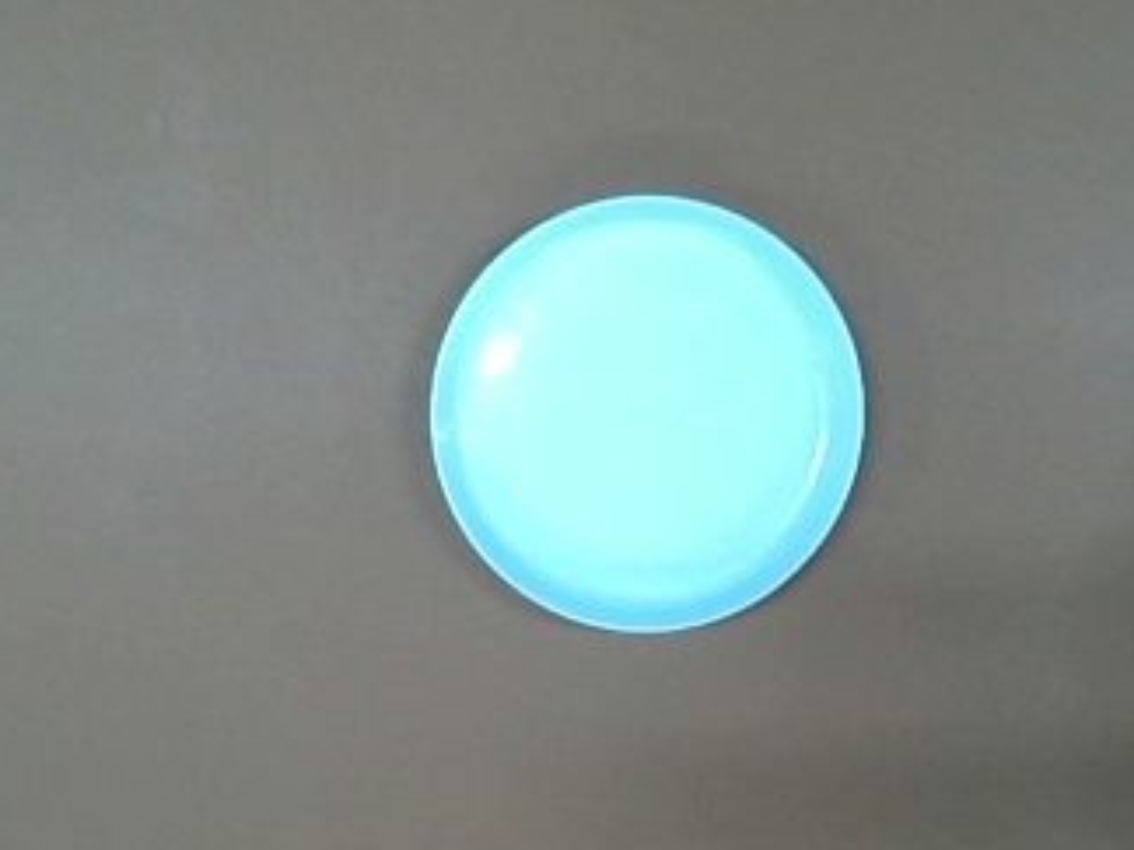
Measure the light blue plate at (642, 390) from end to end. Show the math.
Real span ≈ 18.5 cm
Edges: (647, 197), (647, 631)
Span in the image = 631 - 197 = 434 px
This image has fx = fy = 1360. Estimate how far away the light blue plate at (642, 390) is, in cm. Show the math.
Depth = focal length * real span / span in the image = 1360 * 18.5 / 434 = 58.0 cm
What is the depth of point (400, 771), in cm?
62.1
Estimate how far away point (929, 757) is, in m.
0.619
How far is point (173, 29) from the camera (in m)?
0.579
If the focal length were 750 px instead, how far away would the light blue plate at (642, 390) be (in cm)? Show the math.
Depth = focal length * real span / span in the image = 750 * 18.5 / 434 = 32.0 cm
